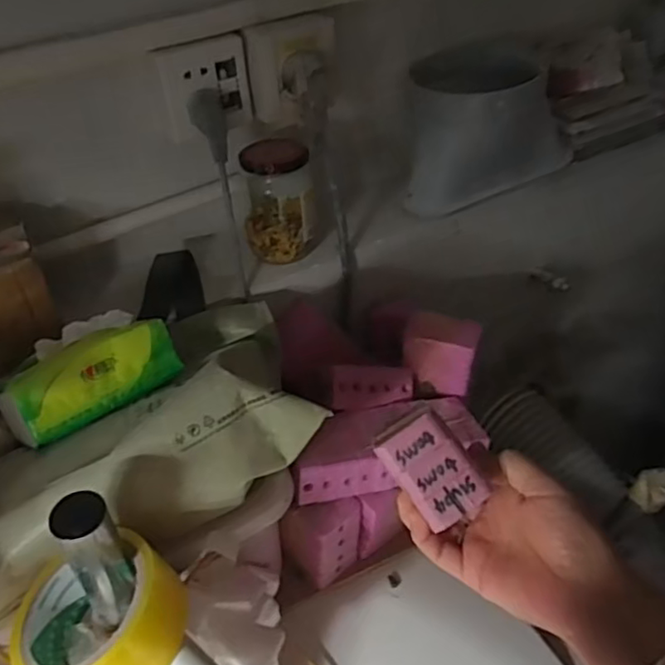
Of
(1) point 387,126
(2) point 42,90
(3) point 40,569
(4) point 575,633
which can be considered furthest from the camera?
(1) point 387,126

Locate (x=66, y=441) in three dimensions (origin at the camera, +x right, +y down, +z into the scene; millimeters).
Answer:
(-204, 83, 455)

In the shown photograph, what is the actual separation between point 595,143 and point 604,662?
68.2cm

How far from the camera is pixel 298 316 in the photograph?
26.17 inches

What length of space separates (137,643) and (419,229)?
554 mm

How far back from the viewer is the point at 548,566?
357 millimetres

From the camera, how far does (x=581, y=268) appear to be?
3.102 feet

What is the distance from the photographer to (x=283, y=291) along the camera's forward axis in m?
0.660

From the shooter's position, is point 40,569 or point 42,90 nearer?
point 40,569

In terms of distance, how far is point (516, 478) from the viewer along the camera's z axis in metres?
0.390

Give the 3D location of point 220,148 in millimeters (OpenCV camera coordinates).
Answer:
(-111, -182, 591)

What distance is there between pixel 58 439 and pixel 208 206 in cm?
32.6

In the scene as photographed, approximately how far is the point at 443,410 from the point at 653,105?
0.515 metres

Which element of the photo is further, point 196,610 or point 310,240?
point 310,240

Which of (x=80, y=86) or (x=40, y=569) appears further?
(x=80, y=86)

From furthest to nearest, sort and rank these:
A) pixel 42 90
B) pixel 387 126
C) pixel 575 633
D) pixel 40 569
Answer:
1. pixel 387 126
2. pixel 42 90
3. pixel 40 569
4. pixel 575 633

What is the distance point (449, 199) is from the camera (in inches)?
28.81

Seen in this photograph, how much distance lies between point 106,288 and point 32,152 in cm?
15.8

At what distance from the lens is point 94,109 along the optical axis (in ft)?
2.023

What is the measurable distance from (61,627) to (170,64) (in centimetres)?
47.5

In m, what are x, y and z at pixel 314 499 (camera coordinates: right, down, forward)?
(-0.017, 0.150, 0.552)

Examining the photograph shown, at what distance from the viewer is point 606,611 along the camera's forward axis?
0.335m

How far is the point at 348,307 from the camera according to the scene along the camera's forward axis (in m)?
0.699
